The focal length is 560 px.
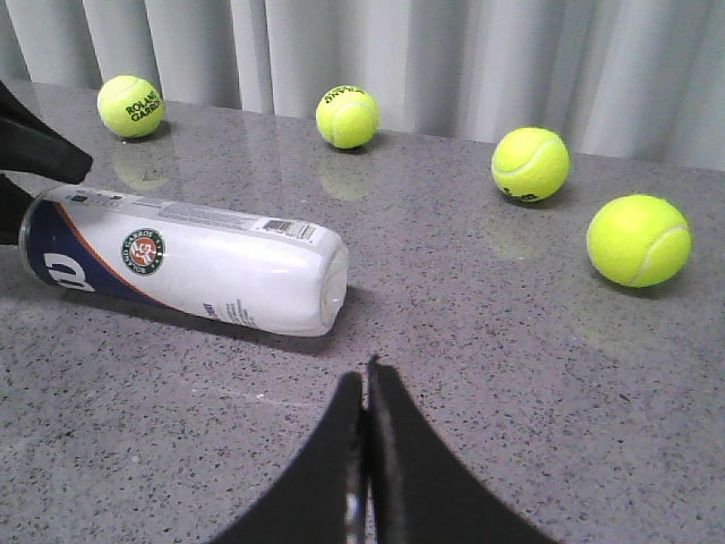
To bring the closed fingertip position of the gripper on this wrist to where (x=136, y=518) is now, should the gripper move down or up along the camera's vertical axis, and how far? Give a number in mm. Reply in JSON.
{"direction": "down", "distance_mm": 91}

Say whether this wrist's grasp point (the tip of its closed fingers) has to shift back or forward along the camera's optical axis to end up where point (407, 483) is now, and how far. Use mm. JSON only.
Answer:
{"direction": "back", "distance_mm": 43}

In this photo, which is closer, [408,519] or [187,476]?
[408,519]

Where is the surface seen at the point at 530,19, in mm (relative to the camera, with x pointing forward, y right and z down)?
(572, 175, -243)

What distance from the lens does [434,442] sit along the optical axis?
0.084 meters

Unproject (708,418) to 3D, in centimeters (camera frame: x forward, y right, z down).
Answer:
(31.7, 19.7, 9.0)

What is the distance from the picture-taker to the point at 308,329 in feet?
1.125

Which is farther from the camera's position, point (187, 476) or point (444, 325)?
point (444, 325)

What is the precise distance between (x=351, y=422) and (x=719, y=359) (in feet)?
1.157

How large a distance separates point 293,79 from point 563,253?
0.402 meters

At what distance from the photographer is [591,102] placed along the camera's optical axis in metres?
0.615

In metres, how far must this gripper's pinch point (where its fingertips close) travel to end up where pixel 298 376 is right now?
0.232

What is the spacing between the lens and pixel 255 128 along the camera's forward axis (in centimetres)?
67.5

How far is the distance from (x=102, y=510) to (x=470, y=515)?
261 mm

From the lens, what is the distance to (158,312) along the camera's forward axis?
391 mm

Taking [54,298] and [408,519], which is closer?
[408,519]

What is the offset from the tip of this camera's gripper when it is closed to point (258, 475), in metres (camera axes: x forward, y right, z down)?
(0.168, -0.054, 0.078)

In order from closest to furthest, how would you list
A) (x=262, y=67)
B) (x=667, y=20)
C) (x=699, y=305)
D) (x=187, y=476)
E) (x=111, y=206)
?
(x=187, y=476) < (x=111, y=206) < (x=699, y=305) < (x=667, y=20) < (x=262, y=67)

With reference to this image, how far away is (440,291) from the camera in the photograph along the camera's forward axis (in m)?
0.411

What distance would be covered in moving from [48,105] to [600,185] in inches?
26.69

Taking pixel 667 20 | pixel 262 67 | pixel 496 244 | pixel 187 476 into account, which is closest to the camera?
pixel 187 476

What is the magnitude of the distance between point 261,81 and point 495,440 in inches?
21.67

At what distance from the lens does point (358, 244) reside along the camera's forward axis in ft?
1.525

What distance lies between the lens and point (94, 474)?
28.5 cm

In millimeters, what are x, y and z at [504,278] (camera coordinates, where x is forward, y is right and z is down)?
(427, 111, 15)

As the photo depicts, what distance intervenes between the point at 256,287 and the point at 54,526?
0.152 metres

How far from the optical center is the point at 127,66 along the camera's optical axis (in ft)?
2.524
